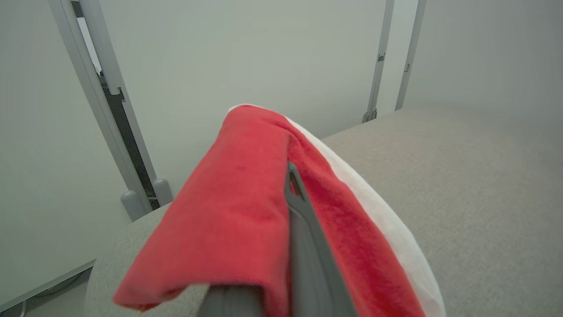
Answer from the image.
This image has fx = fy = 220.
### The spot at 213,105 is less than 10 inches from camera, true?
No.

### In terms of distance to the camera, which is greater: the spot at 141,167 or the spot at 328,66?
The spot at 328,66.

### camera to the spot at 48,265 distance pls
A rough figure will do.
20 inches.

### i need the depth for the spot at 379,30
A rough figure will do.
37 inches.

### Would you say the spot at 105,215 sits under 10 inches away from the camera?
No.

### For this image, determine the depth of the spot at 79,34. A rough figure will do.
16 inches.

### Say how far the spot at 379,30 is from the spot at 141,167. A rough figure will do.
42 inches.

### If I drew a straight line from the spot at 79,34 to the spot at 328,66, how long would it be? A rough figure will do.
29 inches.

